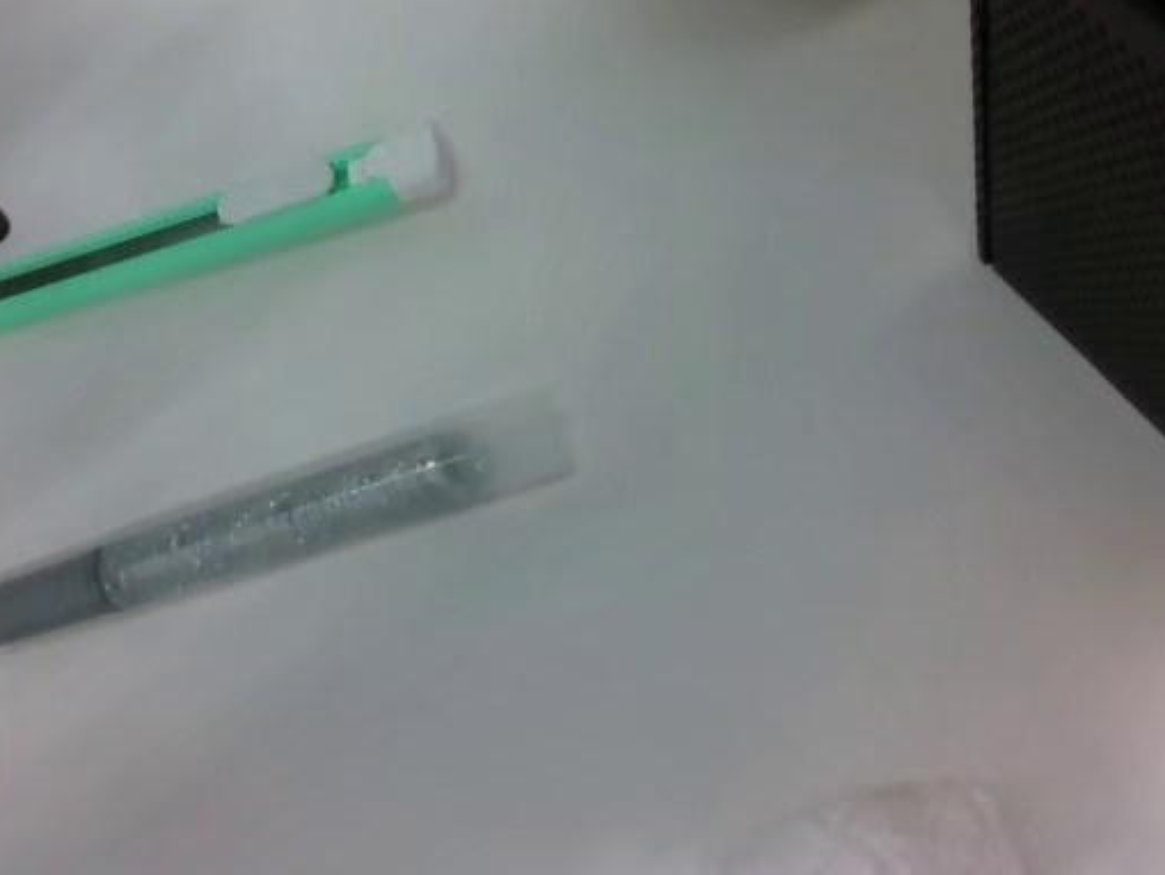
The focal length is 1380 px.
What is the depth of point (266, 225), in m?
0.313
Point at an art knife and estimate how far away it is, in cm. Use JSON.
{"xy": [193, 243], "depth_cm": 31.9}
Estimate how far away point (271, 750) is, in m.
0.270
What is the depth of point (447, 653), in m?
0.267
